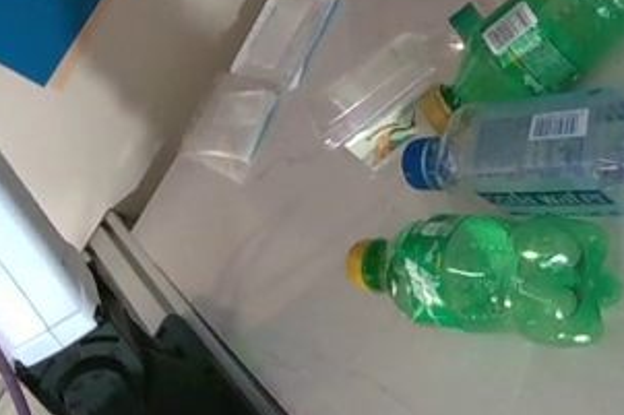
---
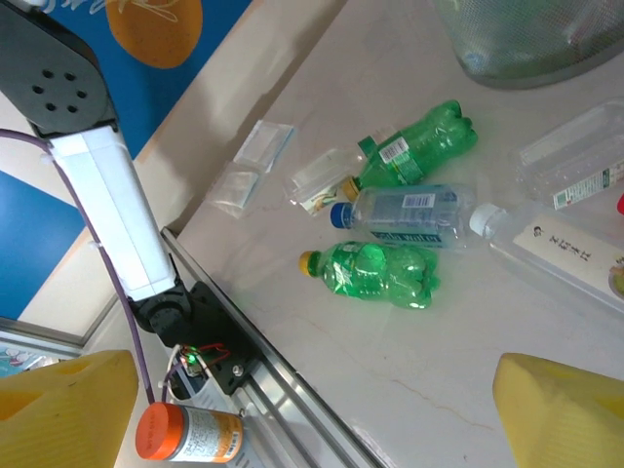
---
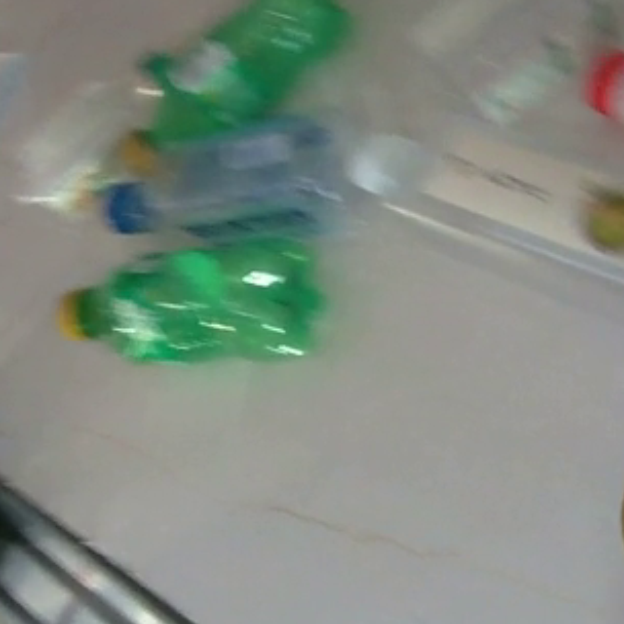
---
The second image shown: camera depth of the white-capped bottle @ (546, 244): 294 millimetres
